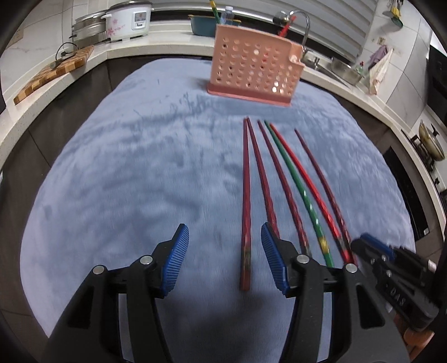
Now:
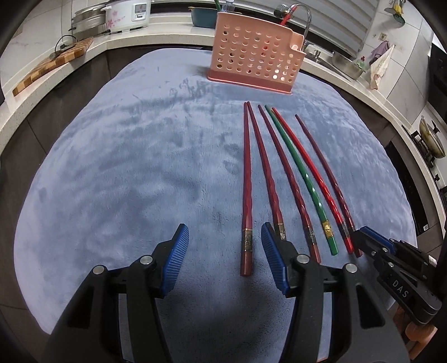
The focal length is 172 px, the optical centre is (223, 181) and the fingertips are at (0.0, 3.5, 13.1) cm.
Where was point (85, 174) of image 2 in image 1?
[89, 193]
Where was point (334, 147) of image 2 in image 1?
[332, 161]
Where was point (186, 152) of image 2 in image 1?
[187, 172]
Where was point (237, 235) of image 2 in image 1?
[236, 254]
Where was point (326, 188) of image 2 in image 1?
[323, 204]
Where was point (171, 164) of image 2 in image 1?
[172, 185]
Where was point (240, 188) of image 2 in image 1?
[240, 208]
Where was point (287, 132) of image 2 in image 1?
[285, 148]
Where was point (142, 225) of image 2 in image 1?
[146, 244]
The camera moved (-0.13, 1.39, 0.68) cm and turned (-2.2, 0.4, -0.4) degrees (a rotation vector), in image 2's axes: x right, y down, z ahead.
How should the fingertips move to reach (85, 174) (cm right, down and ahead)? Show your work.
Match in image 1: (89, 193)
Lens distortion: too large to triangulate
Estimated depth ≈ 13.7 cm
Right of the camera ≈ -14.5 cm
Down from the camera ≈ -0.8 cm
Offset = (right, down, depth) − fingertips = (-14.5, -0.8, 13.7) − (0.0, 3.5, 13.1) = (-14.5, -4.3, 0.6) cm
Is that point where the fingertips would close? no
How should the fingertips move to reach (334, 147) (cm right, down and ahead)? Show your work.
Match in image 1: (332, 161)
Lens distortion: too large to triangulate
Estimated depth ≈ 23.9 cm
Right of the camera ≈ 18.3 cm
Down from the camera ≈ -5.6 cm
Offset = (right, down, depth) − fingertips = (18.3, -5.6, 23.9) − (0.0, 3.5, 13.1) = (18.3, -9.1, 10.8) cm
Is that point where the fingertips would close? no
